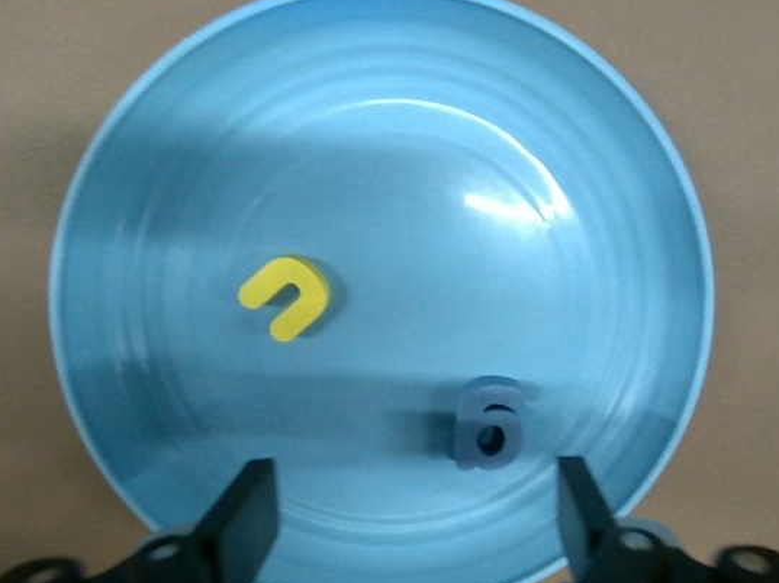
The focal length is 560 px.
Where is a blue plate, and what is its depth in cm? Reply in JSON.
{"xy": [488, 199], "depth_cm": 18.2}
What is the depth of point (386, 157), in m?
0.177
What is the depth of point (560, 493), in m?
0.144
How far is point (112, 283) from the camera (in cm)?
16.7
